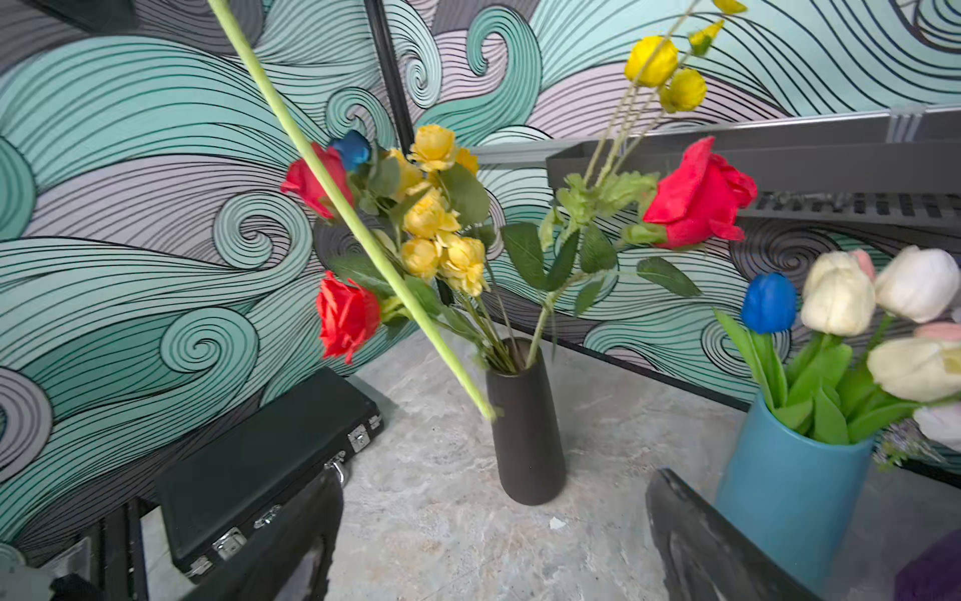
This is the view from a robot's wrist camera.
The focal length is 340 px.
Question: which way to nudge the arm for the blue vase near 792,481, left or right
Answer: right

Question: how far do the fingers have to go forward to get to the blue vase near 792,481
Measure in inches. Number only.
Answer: 4.8

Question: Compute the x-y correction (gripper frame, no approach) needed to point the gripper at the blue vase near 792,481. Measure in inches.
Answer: 9.7 to the right; 6.3 down

